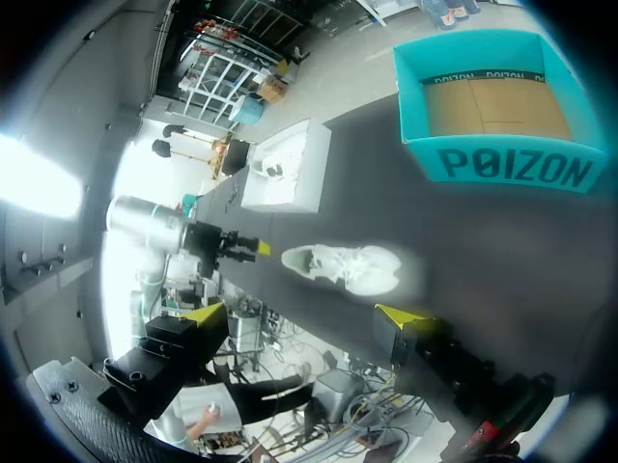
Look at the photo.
Which lies at a shorter distance from the camera: the surface at [291, 388] or the surface at [317, 149]? Return JSON.

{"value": "surface at [317, 149]"}

How much extra depth does the surface at [258, 122] have over the surface at [381, 123]? Answer in m. Roughly is fine. Return JSON.

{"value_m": 2.9}

Find the distance between the surface at [307, 212] and the camera. Answer in m. Roughly is fine. Return JSON.

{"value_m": 0.6}

Distance from camera: which is greater, the surface at [221, 139] or the surface at [392, 80]? Return JSON.

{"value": "surface at [221, 139]"}

What's the 3D distance the surface at [381, 123] to the surface at [317, 149]? Answer in m. Roughly is fine. Return JSON.

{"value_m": 0.2}

Determine the distance from the surface at [307, 212] to the surface at [221, 139]. Answer in m. Roughly is fine. Return JSON.

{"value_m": 4.8}

